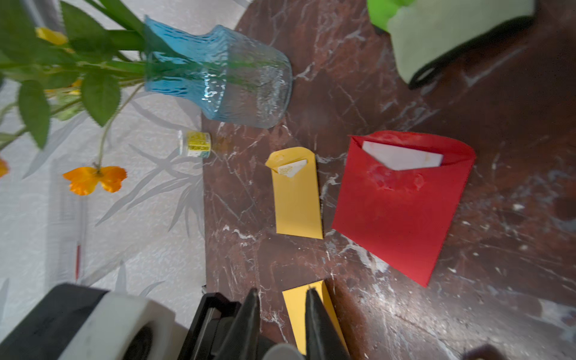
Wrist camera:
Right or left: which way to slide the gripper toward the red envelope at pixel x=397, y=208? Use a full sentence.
From the hand's current position, the red envelope at pixel x=397, y=208 is to the right.

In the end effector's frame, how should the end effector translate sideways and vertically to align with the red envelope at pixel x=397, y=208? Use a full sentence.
The in-plane displacement from the gripper axis to the red envelope at pixel x=397, y=208 amounts to 111 millimetres right and 22 millimetres down.

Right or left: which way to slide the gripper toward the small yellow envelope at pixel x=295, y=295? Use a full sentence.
From the hand's current position, the small yellow envelope at pixel x=295, y=295 is to the right.

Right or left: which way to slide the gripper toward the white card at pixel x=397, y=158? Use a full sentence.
From the hand's current position, the white card at pixel x=397, y=158 is to the right.

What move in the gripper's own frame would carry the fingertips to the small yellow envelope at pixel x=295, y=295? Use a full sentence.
Using the gripper's own axes, the move from the fingertips to the small yellow envelope at pixel x=295, y=295 is 20 millimetres right, 210 millimetres down and 152 millimetres forward.

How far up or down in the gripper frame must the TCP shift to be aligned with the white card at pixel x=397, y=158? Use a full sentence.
Measured in the wrist cam image, the white card at pixel x=397, y=158's vertical distance from the end effector's aim line is 19 millimetres up.

